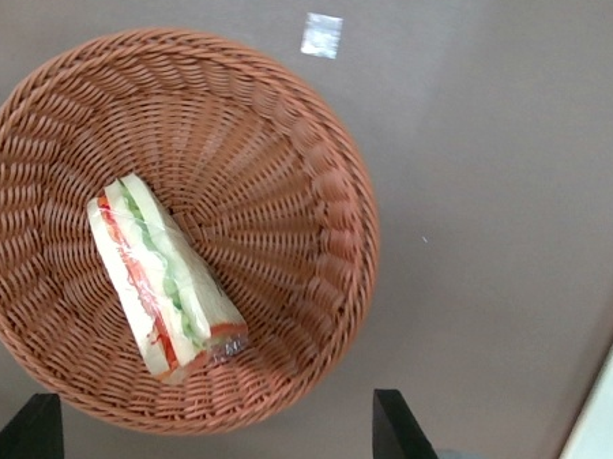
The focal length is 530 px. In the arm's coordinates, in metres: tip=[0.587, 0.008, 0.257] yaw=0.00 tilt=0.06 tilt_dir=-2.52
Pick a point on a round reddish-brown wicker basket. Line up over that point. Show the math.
Round reddish-brown wicker basket: pixel (259, 173)
Spot straight below the gripper: (250, 210)
Offset right in the picture ≈ 0.007 m
Offset up in the picture ≈ 0.028 m
Picture right, in the arm's axes = (cos(yaw), sin(yaw)) = (cos(0.00), sin(0.00)) = (1.000, 0.000)
Picture up, in the arm's axes = (-sin(yaw), cos(yaw)) = (0.000, 1.000)
Move = offset right × picture right + offset up × picture up = 0.007 × (1.000, 0.000) + 0.028 × (0.000, 1.000) = (0.007, 0.028) m
Goal = tip + move = (0.587, 0.008) + (0.007, 0.028) = (0.594, 0.036) m
Length of the move = √(0.007² + 0.028²) = 0.029 m
Lined up before the move (within 0.02 m)? 0.029 ≥ 0.02, so no
